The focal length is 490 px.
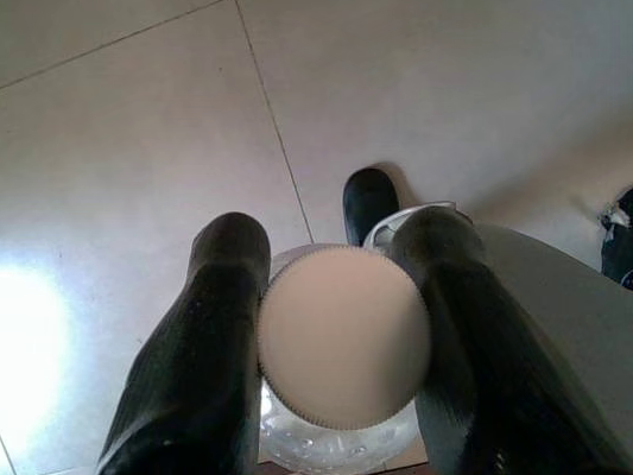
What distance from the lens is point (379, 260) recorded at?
0.08 metres

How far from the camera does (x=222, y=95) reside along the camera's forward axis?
0.63 m

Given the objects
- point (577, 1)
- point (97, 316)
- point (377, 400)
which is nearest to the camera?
point (377, 400)

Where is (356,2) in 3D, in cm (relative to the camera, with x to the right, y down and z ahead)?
(5.0, -29.2, 59.4)

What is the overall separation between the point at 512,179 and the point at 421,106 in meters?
0.15

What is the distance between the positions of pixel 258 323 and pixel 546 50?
2.091ft

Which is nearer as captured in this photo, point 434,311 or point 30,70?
point 434,311

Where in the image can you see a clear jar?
(343,410)

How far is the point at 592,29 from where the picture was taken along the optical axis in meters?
0.58

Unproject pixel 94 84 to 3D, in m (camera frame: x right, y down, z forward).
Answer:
(-0.302, -0.207, 0.637)

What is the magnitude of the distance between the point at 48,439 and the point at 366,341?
2.825 ft

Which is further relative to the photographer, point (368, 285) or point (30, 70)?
point (30, 70)

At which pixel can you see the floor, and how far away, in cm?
(90, 171), 66.0 cm

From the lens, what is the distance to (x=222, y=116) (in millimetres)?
633

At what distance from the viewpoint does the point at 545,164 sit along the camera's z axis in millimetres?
621

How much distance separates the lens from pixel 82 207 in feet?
2.20

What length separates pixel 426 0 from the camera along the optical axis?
587 mm

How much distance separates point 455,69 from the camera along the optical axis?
23.74 inches

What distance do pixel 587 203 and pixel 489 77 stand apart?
20.3 centimetres
